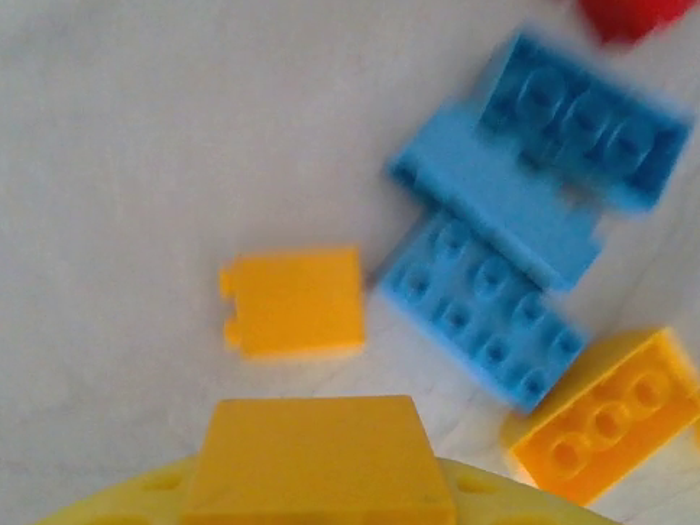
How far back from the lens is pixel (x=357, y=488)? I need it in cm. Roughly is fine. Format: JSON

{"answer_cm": 7}

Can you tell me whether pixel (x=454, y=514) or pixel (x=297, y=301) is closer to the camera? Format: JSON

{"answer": "pixel (x=454, y=514)"}

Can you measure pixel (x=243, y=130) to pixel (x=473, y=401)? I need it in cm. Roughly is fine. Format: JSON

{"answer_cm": 12}

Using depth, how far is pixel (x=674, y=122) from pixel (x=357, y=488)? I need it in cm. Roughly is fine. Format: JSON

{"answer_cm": 17}

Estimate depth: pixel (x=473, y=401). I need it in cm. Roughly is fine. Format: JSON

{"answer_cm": 20}

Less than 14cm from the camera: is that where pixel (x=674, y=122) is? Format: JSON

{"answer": false}

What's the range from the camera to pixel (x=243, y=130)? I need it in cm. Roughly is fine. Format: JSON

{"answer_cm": 18}

